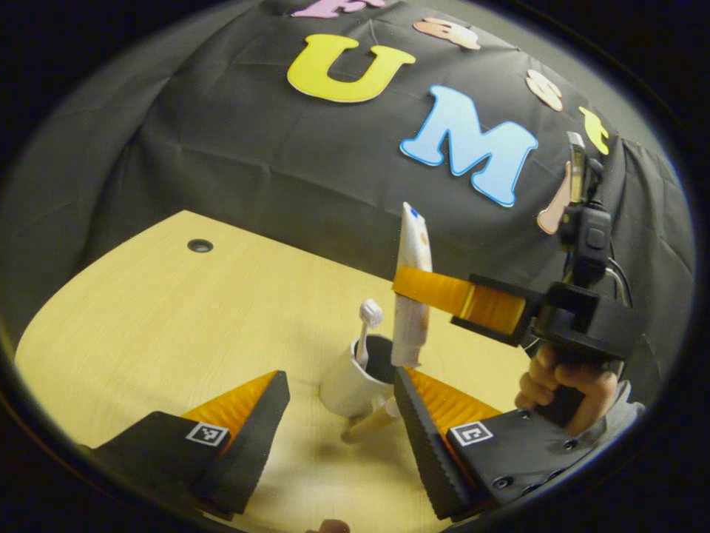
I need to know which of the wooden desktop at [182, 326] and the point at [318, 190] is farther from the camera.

the point at [318, 190]

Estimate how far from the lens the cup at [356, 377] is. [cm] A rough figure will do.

23 cm

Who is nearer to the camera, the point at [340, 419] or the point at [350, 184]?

the point at [340, 419]

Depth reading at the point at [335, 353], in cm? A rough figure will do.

37 cm

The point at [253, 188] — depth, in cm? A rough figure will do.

55 cm

